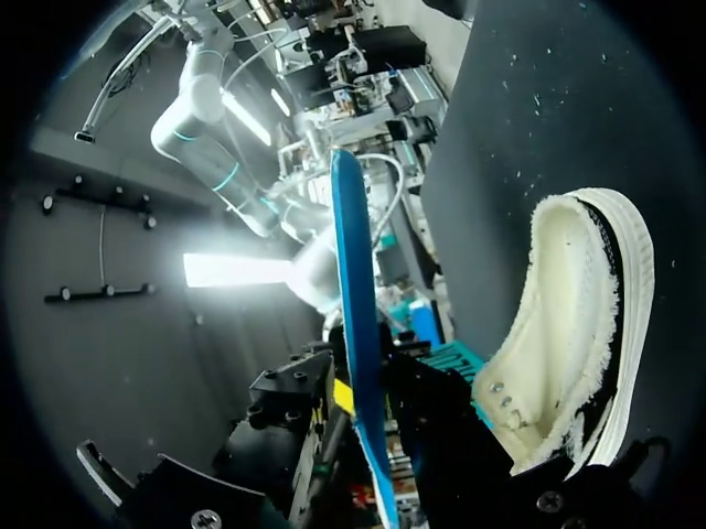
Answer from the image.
depth reading for the insole seen at (350, 276) - 0.08 meters
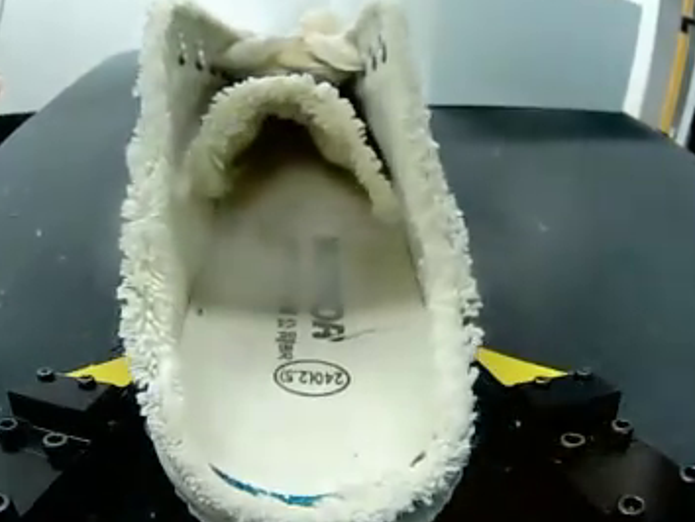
depth reading for the tongue seen at (277, 106) - 0.11 meters
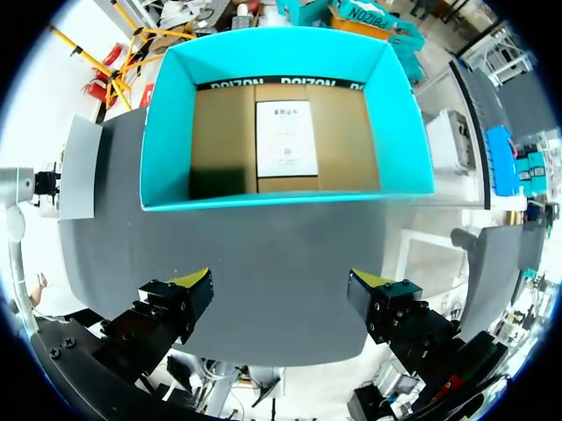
depth reading for the white printed label seen at (285, 139) - 0.34 meters
